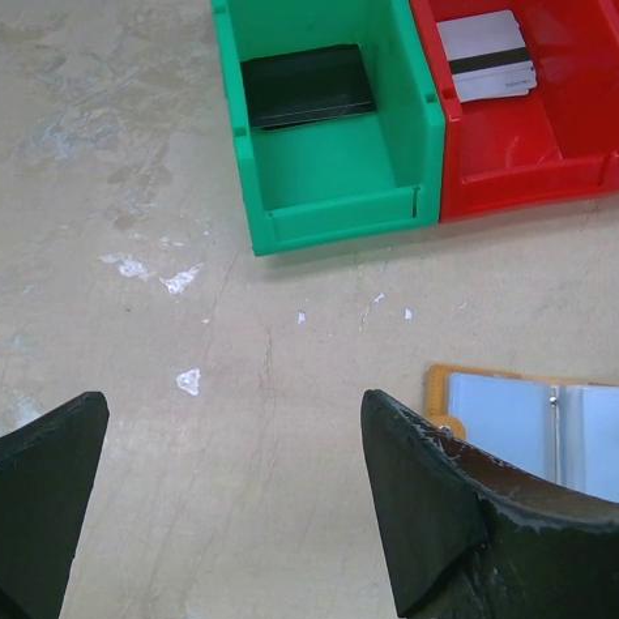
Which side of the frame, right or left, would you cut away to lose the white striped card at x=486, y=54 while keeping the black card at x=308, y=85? Right
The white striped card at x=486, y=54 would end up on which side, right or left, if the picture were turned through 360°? Right
